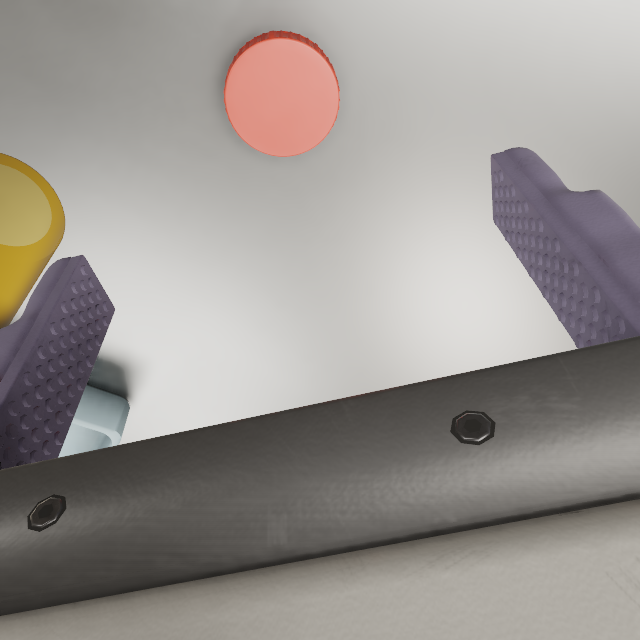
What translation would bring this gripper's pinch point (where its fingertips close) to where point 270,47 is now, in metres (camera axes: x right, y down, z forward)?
(-0.013, -0.097, 0.090)

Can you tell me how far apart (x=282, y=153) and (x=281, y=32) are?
0.053 metres

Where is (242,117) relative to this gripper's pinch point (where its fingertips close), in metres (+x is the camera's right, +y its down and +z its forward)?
(-0.028, -0.073, 0.108)

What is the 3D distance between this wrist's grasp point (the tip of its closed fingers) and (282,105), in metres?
0.131

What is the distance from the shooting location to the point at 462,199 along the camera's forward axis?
30.9cm

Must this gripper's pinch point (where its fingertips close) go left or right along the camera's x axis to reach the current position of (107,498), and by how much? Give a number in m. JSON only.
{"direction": "left", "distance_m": 0.016}

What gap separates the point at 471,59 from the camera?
26.4cm

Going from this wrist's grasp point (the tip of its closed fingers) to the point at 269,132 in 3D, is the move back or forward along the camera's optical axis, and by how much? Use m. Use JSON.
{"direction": "forward", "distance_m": 0.113}

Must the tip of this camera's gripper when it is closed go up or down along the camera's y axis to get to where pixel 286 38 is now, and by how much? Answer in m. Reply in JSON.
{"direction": "up", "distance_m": 0.100}

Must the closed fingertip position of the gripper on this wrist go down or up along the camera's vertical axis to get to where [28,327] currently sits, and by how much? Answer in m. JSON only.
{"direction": "down", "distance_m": 0.025}

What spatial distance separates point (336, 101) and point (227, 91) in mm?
51

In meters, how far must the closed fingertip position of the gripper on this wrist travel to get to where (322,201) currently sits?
0.160

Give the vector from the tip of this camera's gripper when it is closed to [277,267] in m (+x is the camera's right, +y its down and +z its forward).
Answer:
(-0.017, -0.009, 0.178)

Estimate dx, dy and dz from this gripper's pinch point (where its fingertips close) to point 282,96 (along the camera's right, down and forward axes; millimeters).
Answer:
(-9, -81, 103)

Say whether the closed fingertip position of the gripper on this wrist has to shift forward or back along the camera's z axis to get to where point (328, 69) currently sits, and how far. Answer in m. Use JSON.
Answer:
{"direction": "forward", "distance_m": 0.097}

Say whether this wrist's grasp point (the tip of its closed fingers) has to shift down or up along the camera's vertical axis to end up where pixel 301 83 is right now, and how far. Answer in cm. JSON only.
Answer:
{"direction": "up", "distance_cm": 8.6}

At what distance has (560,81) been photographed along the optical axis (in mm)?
273

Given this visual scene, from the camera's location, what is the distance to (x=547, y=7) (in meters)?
0.253

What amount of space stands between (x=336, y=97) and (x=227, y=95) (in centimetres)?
5.1

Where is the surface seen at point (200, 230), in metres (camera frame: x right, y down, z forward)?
(-0.068, -0.051, 0.311)
